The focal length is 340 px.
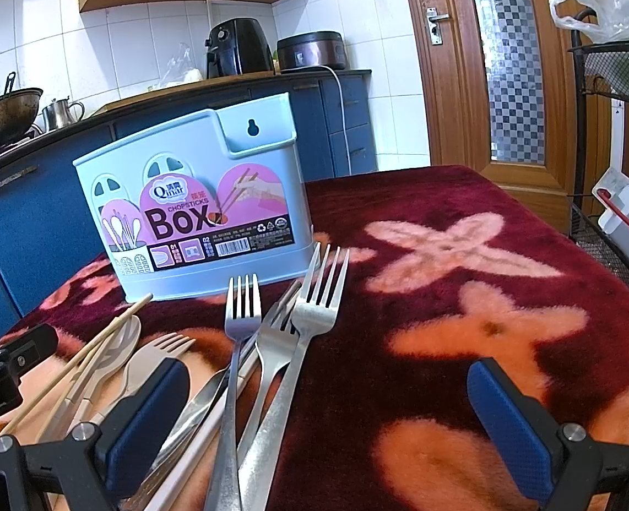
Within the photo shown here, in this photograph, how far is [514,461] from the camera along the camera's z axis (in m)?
0.066

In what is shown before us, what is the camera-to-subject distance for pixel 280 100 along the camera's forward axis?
0.255 metres

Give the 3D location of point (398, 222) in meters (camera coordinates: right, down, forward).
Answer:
(0.083, -0.033, 0.327)

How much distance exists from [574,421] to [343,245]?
9.24 inches

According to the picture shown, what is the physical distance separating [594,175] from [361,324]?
4.883 ft

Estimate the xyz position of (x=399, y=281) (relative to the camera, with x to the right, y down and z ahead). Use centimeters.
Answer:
(5.8, 1.8, 22.7)

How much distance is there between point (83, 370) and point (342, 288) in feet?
0.591

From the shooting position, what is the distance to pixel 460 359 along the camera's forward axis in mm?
144

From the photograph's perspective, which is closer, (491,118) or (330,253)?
(330,253)

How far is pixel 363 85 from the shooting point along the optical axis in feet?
4.847

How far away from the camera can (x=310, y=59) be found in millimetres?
1321

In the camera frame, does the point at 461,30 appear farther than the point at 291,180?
Yes

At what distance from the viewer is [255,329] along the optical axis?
196 mm

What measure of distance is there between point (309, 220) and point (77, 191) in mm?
634

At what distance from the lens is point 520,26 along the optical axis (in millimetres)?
950

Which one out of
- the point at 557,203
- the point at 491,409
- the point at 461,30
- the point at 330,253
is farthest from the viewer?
the point at 557,203

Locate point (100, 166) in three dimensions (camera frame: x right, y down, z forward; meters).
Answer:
(-0.172, -0.073, 0.225)

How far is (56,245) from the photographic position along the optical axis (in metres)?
0.584

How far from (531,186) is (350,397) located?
59.25 inches

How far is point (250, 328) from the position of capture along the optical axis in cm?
19.8

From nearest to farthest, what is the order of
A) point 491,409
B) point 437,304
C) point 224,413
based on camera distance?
point 491,409, point 224,413, point 437,304

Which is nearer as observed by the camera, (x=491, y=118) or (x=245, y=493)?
(x=245, y=493)

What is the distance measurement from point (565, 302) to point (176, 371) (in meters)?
0.202
